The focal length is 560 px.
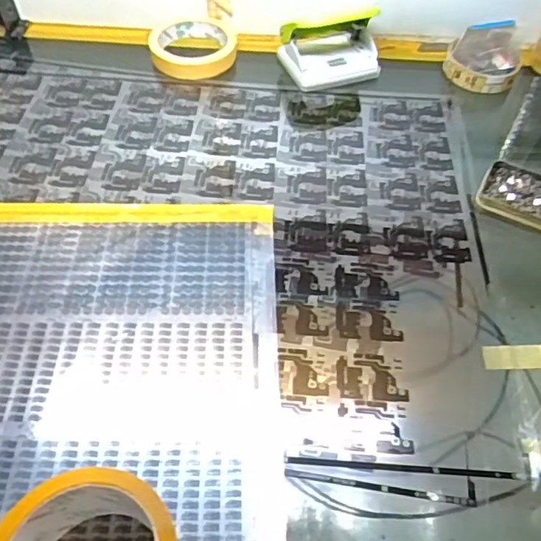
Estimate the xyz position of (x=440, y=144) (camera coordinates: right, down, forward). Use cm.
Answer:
(17.7, -13.2, 58.6)

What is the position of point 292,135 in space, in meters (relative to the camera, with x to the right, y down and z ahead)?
(0.023, -0.140, 0.583)

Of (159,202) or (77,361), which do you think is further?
(159,202)

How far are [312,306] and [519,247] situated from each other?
1.131 ft

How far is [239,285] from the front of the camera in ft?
1.506

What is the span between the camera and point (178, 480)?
1.187 ft

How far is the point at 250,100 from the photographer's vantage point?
0.614 meters

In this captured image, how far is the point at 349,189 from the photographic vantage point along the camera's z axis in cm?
53.7

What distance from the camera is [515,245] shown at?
2.209 ft

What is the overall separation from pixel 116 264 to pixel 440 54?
18.84 inches

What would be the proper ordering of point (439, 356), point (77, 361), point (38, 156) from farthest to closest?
point (439, 356), point (38, 156), point (77, 361)

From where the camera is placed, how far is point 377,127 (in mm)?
596

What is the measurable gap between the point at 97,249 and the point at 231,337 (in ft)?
0.469

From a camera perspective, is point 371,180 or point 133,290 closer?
point 133,290

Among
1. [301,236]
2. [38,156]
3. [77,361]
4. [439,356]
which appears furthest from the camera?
[439,356]

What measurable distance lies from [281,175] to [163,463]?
0.293 m

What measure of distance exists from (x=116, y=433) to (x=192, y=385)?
0.195ft

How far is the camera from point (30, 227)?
49.1 cm

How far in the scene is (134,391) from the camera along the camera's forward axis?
39.8 centimetres

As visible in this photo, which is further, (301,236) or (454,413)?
(454,413)

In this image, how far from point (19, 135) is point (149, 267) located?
22.5 centimetres

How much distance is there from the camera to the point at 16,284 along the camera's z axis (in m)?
0.451

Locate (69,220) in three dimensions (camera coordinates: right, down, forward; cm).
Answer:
(-17.7, -4.5, 49.7)
